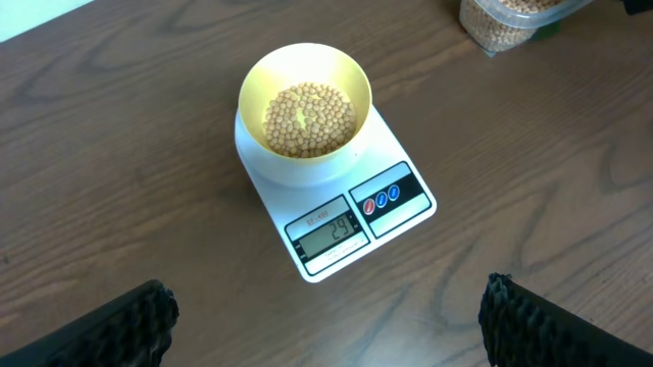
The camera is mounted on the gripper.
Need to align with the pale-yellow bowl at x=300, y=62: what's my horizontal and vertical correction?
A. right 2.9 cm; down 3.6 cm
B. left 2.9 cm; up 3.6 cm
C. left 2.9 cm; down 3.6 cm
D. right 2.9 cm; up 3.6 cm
B
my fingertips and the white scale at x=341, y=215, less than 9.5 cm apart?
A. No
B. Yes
A
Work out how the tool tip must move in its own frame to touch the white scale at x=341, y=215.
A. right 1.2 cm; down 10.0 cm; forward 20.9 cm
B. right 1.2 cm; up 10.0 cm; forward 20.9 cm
A
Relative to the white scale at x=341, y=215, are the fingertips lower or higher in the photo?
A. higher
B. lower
B
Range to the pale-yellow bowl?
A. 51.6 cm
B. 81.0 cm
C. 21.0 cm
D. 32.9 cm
D
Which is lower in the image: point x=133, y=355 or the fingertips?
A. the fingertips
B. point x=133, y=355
B
